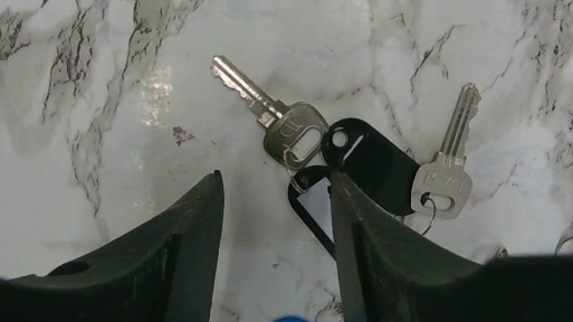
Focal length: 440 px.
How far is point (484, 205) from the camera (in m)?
0.175
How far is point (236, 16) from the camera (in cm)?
16.1
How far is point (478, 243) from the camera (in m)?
0.177
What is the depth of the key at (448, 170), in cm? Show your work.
Actual size: about 4.9 cm
Opposite edges: (430, 214), (479, 99)
Size in the image = sqrt((479 - 430)^2 + (214 - 99)^2) = 125 px
Distance = focal length * actual size / size in the image = 440 * 4.9 / 125 = 17.2 cm
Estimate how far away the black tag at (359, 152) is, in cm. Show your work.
Actual size: about 4.1 cm
Opposite edges: (330, 129), (410, 193)
Size in the image = sqrt((410 - 330)^2 + (193 - 129)^2) = 102 px
Distance = focal length * actual size / size in the image = 440 * 4.1 / 102 = 17.7 cm
